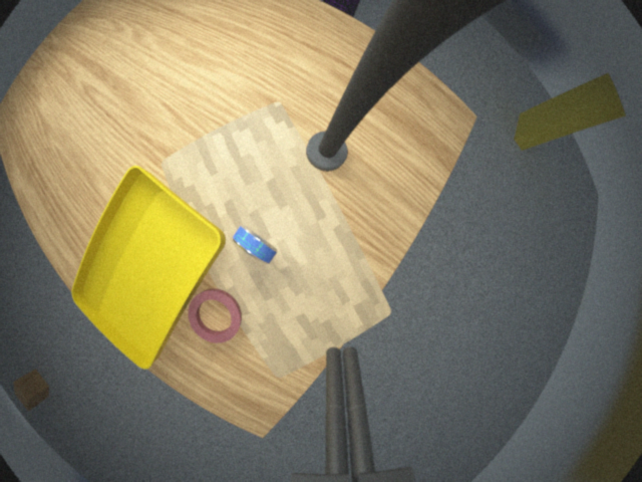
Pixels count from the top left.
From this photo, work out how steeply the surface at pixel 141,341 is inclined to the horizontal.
0°.
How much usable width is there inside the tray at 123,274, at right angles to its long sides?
26.9 cm.
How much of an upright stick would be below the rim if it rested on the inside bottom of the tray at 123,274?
4.4 cm.
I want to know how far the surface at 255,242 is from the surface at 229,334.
21.0 cm.
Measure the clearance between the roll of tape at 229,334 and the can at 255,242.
10.1 cm.
